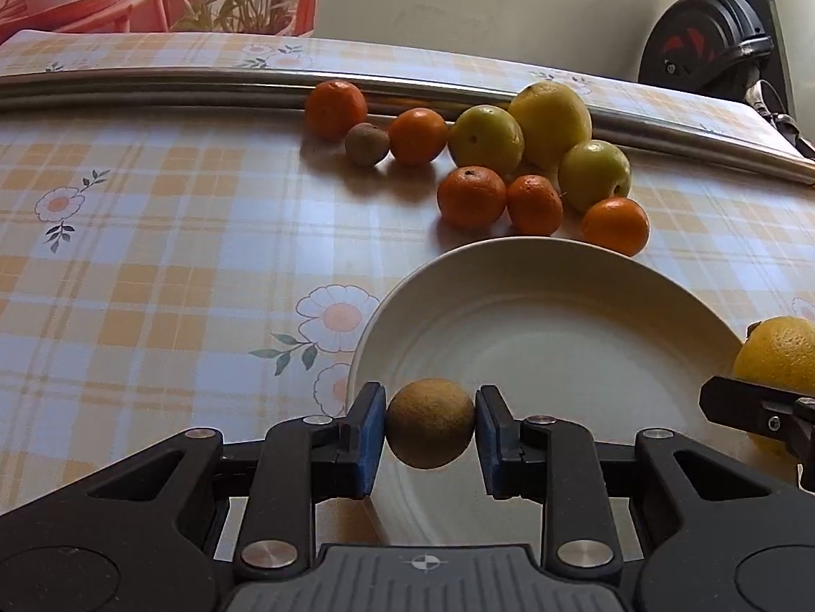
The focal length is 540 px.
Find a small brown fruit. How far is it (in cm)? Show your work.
Position in the image: (367, 145)
Opposite edges: (344, 144), (389, 144)
Apparent size = 389 - 344 = 45 px
Physical size ≈ 2.6 cm
Depth = focal length · physical size / apparent size = 540 · 2.6 / 45 = 31.2 cm
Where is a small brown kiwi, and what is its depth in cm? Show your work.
Position in the image: (430, 417)
Opposite edges: (429, 378), (429, 469)
Apparent size = 469 - 378 = 91 px
Physical size ≈ 2.4 cm
Depth = focal length · physical size / apparent size = 540 · 2.4 / 91 = 14.2 cm
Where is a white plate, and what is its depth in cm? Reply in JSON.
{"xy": [578, 333], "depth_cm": 24.5}
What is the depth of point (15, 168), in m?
0.256
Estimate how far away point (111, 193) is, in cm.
25.9
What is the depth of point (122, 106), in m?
0.316
